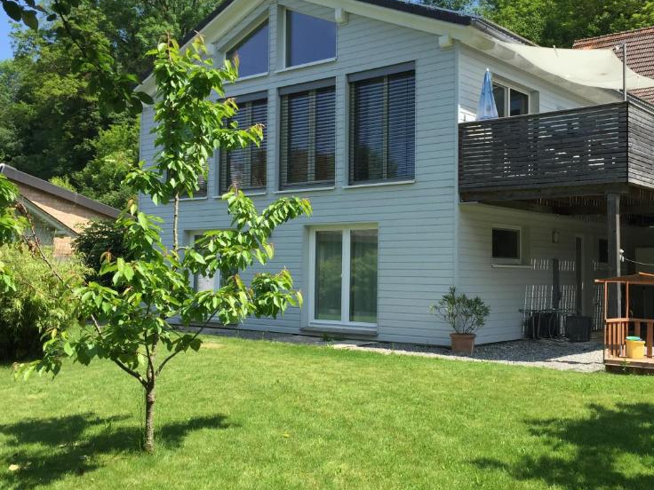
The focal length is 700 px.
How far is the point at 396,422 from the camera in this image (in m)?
6.62

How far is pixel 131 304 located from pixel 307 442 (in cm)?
197

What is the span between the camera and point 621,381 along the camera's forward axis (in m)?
9.01

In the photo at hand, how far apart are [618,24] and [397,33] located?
22.3 meters

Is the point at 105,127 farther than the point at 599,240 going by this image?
Yes

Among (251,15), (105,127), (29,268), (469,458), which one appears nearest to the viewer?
(469,458)

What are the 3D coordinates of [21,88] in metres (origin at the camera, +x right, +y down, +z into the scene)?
(-20.60, -10.62, 47.86)

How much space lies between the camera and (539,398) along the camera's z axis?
7.79m

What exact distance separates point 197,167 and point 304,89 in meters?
10.1

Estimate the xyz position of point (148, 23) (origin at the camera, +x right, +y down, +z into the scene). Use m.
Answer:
(-9.53, -11.89, 37.58)

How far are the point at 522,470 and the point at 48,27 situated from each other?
3471 cm

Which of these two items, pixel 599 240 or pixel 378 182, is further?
pixel 599 240

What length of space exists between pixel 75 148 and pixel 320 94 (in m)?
28.6

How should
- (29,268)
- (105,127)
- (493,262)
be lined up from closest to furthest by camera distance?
(29,268)
(493,262)
(105,127)

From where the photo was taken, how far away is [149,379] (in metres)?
5.76

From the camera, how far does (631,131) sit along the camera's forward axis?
36.4 feet

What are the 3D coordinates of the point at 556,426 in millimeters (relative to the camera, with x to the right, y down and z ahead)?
(2145, 1695, 6480)

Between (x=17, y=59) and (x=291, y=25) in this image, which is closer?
(x=291, y=25)

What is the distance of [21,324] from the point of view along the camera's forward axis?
10793 mm

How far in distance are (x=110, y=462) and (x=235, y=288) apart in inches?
64.3

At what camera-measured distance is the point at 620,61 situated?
586 inches

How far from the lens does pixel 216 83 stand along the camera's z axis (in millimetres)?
5589

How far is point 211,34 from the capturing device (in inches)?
694
